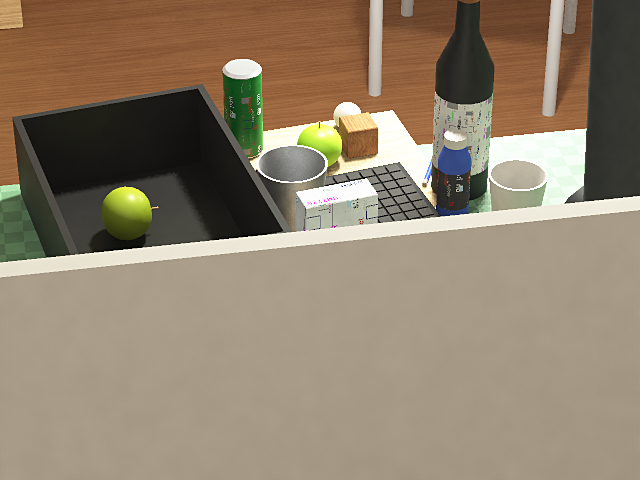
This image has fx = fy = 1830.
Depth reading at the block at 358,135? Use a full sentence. The distance between the camera and the block at 358,135 comes out to 2.52 metres.
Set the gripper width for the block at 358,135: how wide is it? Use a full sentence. The width of the block at 358,135 is 0.05 metres.
